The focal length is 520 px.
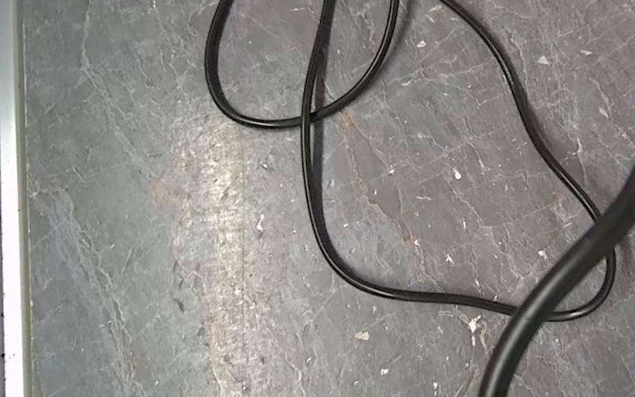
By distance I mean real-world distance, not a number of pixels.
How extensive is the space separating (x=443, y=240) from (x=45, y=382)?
0.660 ft

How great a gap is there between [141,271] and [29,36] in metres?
0.140

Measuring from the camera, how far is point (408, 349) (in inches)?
10.05

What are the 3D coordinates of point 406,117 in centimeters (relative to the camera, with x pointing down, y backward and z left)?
(-4.1, -27.2, -4.8)

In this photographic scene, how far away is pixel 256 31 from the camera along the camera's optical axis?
303mm

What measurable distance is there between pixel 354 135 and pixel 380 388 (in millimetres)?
120

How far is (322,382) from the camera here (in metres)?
0.265

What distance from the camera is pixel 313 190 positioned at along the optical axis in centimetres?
28.0

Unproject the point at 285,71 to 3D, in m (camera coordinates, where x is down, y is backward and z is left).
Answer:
(-0.065, -0.294, 0.014)

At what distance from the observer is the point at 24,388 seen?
307 millimetres

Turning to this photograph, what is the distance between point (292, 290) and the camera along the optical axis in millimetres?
276

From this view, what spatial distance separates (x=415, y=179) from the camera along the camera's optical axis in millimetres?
266

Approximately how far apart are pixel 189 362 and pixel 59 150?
4.95 inches

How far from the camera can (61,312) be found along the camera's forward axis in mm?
306

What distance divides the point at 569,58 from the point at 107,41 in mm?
253

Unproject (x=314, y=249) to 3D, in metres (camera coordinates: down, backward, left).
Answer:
(0.024, -0.275, -0.002)

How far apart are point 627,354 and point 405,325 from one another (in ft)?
0.365

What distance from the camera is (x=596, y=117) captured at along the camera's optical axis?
244mm
